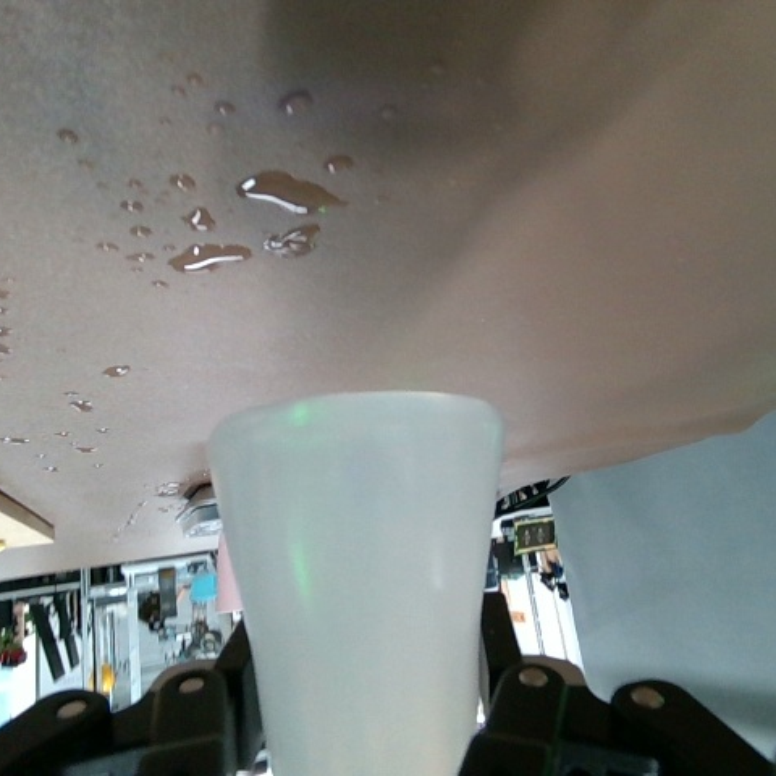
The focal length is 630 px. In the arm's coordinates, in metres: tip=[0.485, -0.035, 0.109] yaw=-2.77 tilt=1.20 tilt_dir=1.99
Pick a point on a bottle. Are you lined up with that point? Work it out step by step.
Bottle: at (358, 548)
Spot straight below the gripper: (333, 236)
Offset right in the picture ≈ 0.001 m
Offset up in the picture ≈ 0.052 m (measured in the arm's xy plane; from this camera angle, the point appears below the landing spot)
Picture right, in the arm's axes = (cos(yaw), sin(yaw)) = (cos(-2.77), sin(-2.77)) = (-0.932, -0.363)
Picture up, in the arm's axes = (-sin(yaw), cos(yaw)) = (0.363, -0.932)
Move = offset right × picture right + offset up × picture up = 0.001 × (-0.932, -0.363) + 0.052 × (0.363, -0.932) = (0.018, -0.049) m
New position = tip + move = (0.485, -0.035) + (0.018, -0.049) = (0.503, -0.084) m
Length of the move = √(0.018² + (-0.049)²) = 0.052 m
Lined up (within 0.02 m)? 0.052 ≥ 0.02, so no
